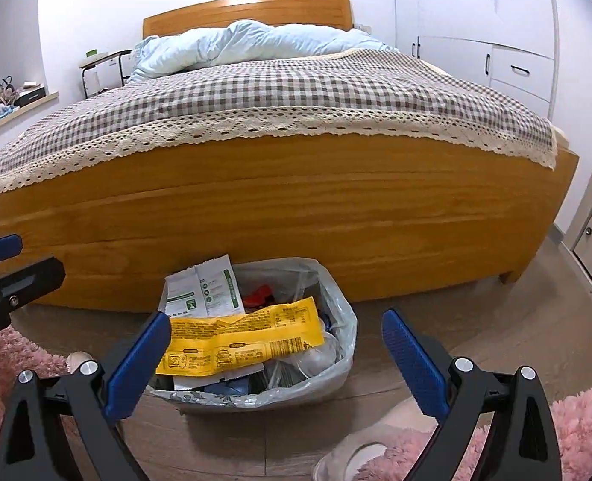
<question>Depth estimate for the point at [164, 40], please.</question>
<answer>Roughly 110.2 centimeters.</answer>
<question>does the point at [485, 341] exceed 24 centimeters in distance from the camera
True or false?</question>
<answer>True.</answer>
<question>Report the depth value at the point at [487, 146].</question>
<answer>Roughly 28.9 centimeters.</answer>
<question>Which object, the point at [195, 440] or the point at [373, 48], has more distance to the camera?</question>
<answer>The point at [373, 48].</answer>
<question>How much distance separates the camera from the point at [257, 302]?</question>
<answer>Roughly 41.1 centimeters.</answer>
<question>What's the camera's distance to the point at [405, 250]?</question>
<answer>Roughly 42.1 centimeters.</answer>
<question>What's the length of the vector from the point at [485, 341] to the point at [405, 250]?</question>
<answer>Roughly 34.5 centimeters.</answer>
